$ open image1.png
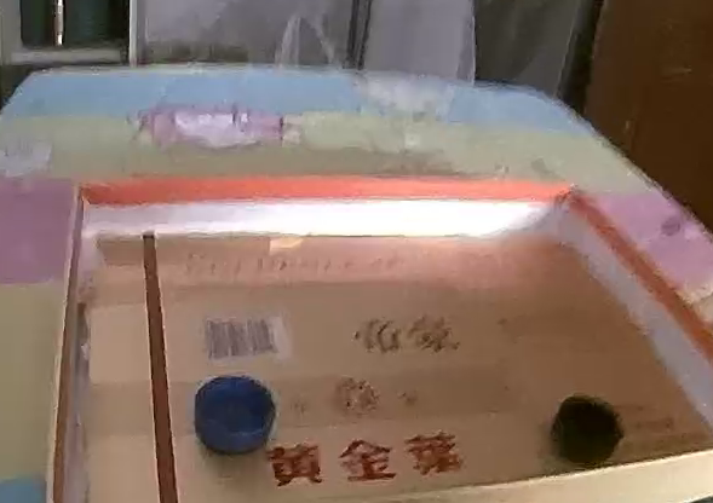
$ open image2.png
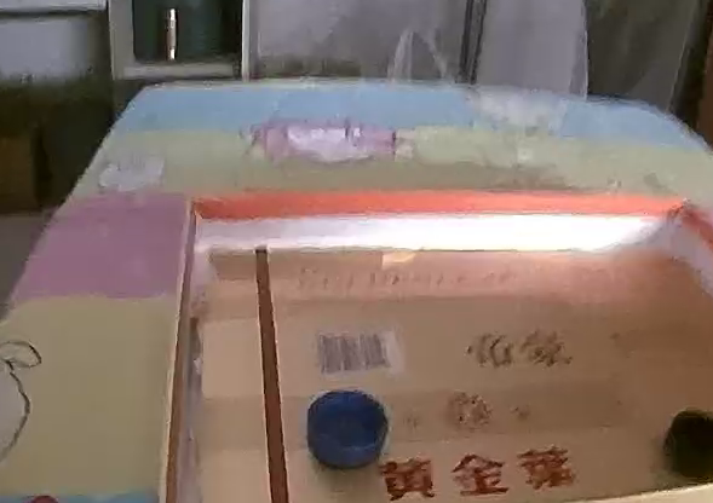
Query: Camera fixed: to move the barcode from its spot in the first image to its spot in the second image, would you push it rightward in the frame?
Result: Yes.
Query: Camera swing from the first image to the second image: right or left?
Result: Left.
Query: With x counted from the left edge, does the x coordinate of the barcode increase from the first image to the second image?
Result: Yes.
